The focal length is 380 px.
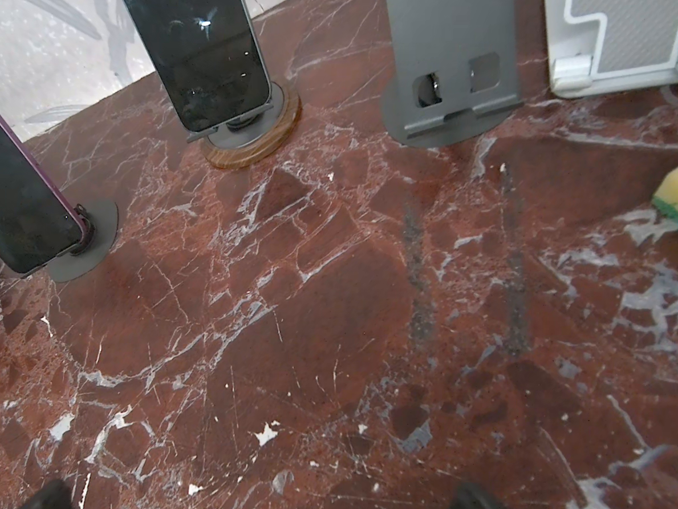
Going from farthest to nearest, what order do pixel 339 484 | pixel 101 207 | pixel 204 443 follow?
1. pixel 101 207
2. pixel 204 443
3. pixel 339 484

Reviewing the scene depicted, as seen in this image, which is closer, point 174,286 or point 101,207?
point 174,286

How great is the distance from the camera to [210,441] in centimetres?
20.6

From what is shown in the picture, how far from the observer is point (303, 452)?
0.641 feet

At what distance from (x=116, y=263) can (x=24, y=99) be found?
13.52 inches

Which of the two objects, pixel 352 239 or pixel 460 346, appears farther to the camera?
pixel 352 239

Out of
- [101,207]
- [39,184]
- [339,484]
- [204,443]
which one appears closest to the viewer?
[339,484]

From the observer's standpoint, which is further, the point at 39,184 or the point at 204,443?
the point at 39,184

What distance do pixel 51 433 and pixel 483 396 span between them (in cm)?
27.4

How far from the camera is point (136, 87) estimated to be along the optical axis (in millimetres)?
422

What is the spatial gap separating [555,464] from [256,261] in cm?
18.3

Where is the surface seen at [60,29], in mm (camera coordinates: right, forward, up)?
(-324, 405, 248)

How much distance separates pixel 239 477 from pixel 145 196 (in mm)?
241

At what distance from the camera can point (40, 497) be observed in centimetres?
7.3

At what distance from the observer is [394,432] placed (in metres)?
0.192

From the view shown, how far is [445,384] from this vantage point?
7.84 inches

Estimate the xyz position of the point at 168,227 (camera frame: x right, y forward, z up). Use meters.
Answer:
(-0.141, 0.298, 0.021)

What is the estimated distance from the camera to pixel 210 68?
0.834ft

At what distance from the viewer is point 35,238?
256 mm

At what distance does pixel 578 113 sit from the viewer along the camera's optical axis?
0.258 m

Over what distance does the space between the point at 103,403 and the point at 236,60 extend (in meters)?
0.235

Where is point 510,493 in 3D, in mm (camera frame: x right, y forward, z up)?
(68, 174, -93)

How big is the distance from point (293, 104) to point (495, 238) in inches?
7.27
